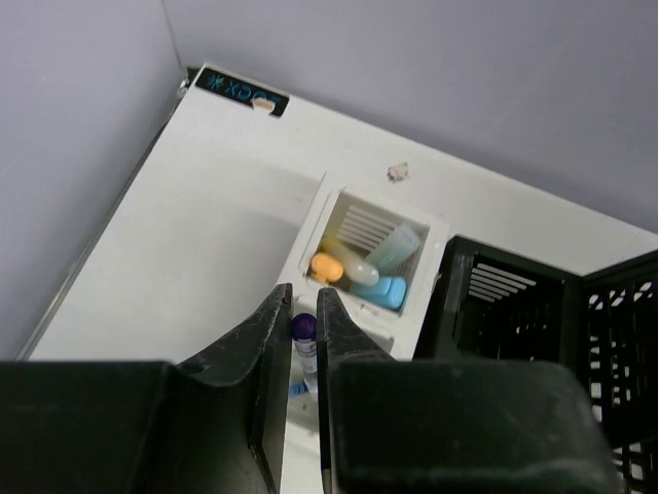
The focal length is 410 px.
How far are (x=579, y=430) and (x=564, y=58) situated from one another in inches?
16.21

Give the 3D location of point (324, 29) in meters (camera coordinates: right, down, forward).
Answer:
(0.003, -0.219, 0.396)

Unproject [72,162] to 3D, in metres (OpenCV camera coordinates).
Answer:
(-0.232, -0.083, 0.373)

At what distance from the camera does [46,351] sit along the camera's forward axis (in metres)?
0.368

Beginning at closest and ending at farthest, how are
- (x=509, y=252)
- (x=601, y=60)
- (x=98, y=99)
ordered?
(x=509, y=252) → (x=601, y=60) → (x=98, y=99)

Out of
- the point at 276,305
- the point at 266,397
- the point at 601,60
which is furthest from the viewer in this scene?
the point at 601,60

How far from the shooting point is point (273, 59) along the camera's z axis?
1.493 feet

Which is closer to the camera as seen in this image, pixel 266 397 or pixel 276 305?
pixel 266 397

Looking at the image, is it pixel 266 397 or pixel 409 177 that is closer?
pixel 266 397

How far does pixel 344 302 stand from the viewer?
28.3 cm

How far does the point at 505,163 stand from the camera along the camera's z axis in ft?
1.609

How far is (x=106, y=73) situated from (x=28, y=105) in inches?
3.70

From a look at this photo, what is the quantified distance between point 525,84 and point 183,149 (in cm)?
36.2

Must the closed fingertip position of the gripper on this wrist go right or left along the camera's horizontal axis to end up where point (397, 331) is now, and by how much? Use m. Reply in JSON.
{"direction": "right", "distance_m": 0.058}

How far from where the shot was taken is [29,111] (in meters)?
0.304

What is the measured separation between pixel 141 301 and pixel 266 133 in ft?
0.762

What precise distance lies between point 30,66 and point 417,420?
371 millimetres

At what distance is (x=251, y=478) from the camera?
0.076m

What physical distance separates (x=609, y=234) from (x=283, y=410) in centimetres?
51.9

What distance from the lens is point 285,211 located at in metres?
0.443

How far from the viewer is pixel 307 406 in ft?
0.891

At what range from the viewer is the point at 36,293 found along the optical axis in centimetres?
38.4

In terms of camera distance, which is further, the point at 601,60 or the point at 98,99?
the point at 98,99

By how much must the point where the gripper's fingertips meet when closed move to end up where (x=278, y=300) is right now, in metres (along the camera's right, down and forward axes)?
(-0.008, -0.001, -0.023)

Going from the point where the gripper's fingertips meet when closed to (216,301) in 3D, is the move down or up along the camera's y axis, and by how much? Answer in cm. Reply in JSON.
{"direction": "down", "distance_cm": 3.3}

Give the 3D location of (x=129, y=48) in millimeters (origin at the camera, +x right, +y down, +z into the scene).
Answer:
(-189, -199, 393)

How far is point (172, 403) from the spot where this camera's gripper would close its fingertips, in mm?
108
